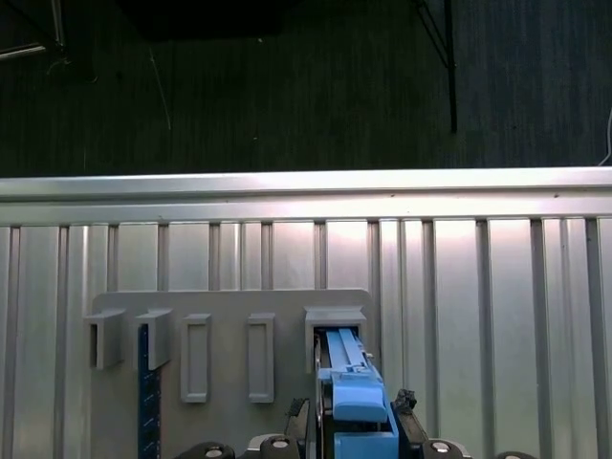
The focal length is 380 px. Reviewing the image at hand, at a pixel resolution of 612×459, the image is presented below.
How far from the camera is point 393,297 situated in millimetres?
274

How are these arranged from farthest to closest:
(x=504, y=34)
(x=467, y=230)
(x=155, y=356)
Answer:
(x=504, y=34), (x=467, y=230), (x=155, y=356)

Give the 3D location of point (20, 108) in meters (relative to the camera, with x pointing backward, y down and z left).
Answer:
(-1.080, -0.361, 0.824)

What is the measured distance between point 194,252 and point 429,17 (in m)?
1.034

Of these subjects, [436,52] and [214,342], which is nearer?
[214,342]

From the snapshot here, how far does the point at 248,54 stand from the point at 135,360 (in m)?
0.992

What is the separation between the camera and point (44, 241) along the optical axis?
0.282 m

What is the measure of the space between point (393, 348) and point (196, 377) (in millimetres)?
141

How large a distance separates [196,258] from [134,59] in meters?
1.024

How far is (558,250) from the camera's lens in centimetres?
27.2

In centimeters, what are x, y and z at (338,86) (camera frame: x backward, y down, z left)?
(-103.7, -40.4, -8.8)

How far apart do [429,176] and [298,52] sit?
909mm

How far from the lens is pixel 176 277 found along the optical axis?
0.279 metres

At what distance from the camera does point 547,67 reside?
1.017 m

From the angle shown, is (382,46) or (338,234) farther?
(382,46)

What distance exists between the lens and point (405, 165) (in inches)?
39.79

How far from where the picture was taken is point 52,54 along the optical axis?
103.7 centimetres

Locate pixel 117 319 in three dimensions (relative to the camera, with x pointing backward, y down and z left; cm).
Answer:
(-26.5, 6.1, 13.3)

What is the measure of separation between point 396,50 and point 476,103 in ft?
0.865

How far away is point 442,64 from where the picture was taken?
1.029 meters

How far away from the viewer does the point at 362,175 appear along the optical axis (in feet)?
0.914

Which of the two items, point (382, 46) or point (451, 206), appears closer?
point (451, 206)

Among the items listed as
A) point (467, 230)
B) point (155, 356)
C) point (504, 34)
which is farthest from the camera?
point (504, 34)
